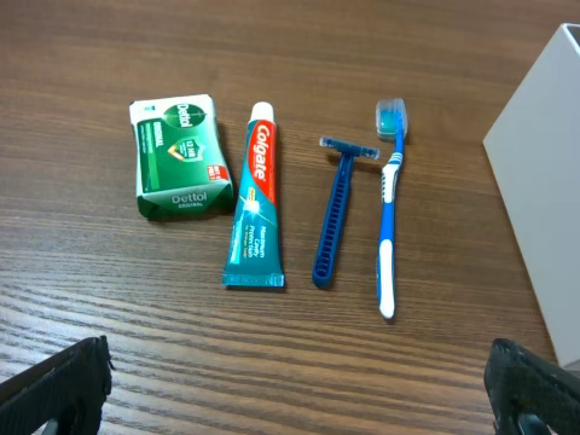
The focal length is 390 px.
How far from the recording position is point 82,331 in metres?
0.203

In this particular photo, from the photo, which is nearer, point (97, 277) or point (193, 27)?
point (97, 277)

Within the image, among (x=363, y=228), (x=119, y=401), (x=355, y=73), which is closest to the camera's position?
(x=119, y=401)

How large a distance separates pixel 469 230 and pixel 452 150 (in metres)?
0.079

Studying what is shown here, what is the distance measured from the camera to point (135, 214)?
0.249 metres

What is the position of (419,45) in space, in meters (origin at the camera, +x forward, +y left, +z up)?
(0.406, -0.137, 0.181)

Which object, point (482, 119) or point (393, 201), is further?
point (482, 119)

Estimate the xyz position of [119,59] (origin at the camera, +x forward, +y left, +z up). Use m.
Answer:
(0.341, 0.147, 0.136)

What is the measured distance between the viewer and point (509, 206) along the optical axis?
0.275 metres

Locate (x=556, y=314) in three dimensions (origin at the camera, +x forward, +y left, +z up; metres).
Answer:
(0.219, -0.154, -0.056)

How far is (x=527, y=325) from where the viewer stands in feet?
0.747

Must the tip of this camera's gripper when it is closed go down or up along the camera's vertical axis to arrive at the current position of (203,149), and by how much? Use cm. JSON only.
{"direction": "up", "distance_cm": 7.7}

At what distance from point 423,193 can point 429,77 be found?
15.1 cm

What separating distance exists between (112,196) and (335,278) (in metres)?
0.151

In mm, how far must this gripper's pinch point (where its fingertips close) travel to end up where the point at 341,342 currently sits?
125

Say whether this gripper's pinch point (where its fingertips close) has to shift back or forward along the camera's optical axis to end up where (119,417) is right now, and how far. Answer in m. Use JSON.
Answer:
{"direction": "forward", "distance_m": 0.087}

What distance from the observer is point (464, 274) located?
24.5cm

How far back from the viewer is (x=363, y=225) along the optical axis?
26.1cm

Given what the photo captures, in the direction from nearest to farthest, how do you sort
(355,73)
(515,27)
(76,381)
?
(76,381)
(355,73)
(515,27)

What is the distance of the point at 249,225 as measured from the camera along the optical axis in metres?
0.236

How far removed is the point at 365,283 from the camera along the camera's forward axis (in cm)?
23.5

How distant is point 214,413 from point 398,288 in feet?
0.405

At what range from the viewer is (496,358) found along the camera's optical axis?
9.0 centimetres

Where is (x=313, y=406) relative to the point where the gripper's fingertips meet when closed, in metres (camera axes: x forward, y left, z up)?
(0.097, -0.010, -0.059)

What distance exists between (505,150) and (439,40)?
0.642 ft

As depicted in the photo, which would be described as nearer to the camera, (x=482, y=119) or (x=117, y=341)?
(x=117, y=341)

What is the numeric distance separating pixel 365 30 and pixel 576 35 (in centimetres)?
21.6
